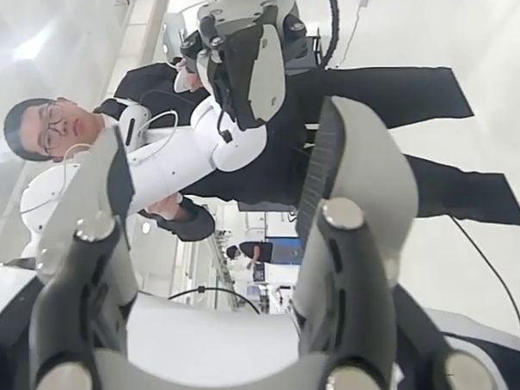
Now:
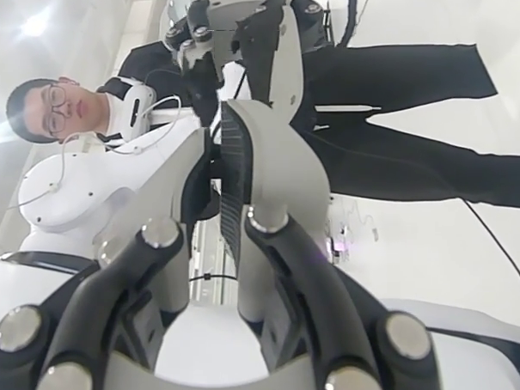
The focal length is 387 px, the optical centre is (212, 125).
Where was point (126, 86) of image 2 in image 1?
[122, 106]
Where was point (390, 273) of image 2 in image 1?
hidden
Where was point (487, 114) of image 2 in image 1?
[471, 135]
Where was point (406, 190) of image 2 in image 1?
hidden
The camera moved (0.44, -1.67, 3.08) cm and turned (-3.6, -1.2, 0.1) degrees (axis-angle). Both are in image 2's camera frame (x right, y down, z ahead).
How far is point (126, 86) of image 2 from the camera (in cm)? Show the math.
Same point in image 1: (122, 106)
Lens distortion: small
Corrected for the turn = (122, 106) rotated by (3.6, 1.2, -0.1) degrees = (130, 82)
Disparity in x = 130 - 126 = 4 px, too small to triangulate
Depth ≈ 112.8 cm
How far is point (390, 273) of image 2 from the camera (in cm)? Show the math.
Same point in image 1: hidden, so can't triangulate
Depth ≈ 283.8 cm
